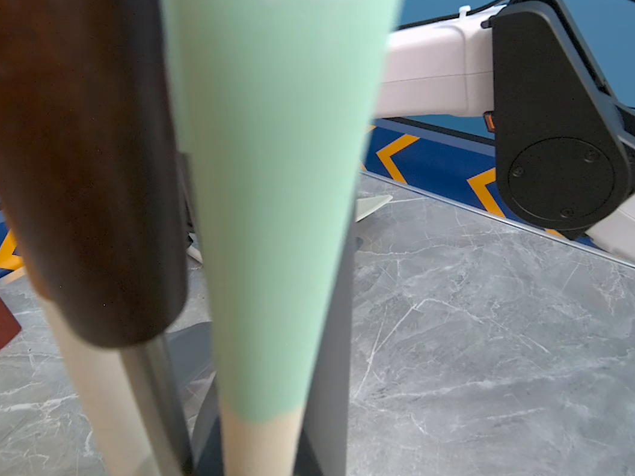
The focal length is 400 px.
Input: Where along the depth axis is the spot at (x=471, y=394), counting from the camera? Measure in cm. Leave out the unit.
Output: 39.4
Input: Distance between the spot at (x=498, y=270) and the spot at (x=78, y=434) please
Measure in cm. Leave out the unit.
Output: 47.9
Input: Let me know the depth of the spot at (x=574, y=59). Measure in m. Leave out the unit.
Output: 0.233
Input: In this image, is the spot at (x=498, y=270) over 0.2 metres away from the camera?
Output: yes
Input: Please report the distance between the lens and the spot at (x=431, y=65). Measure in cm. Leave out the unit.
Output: 28.1
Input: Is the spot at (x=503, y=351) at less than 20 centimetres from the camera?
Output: no
